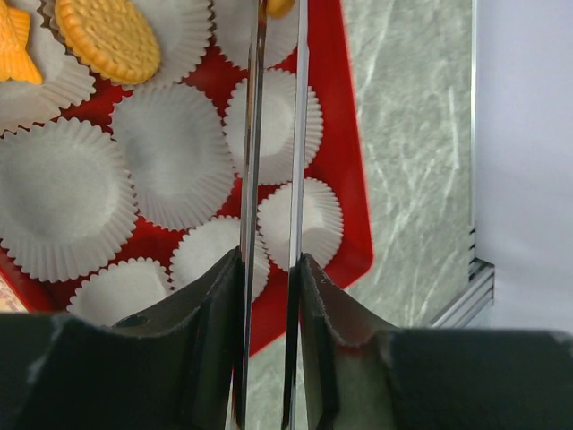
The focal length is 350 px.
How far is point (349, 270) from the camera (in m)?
0.276
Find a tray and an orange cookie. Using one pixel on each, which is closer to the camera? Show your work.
Tray: at (337, 165), depth ≈ 25.7 cm
Orange cookie: at (108, 33), depth ≈ 16.4 cm
Compare the depths: 16.4 < 25.7
Closer: orange cookie
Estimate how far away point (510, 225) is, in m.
0.504
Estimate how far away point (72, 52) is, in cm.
16.3
